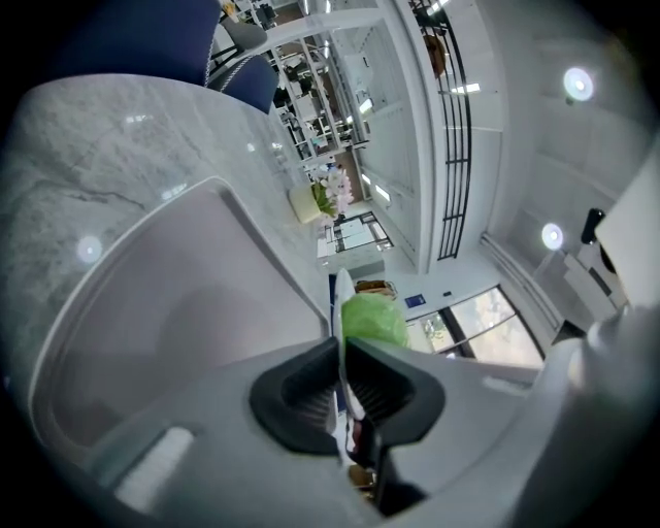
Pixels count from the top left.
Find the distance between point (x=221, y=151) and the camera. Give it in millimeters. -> Approximately 184 millimeters.
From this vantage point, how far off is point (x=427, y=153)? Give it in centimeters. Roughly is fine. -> Approximately 213 centimeters.
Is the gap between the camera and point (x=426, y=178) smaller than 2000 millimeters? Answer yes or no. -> No.
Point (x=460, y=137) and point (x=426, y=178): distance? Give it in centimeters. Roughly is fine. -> Approximately 120 centimeters.
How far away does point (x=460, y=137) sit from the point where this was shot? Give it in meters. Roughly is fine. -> Approximately 2.01 meters.
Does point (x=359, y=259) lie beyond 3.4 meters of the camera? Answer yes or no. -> Yes.
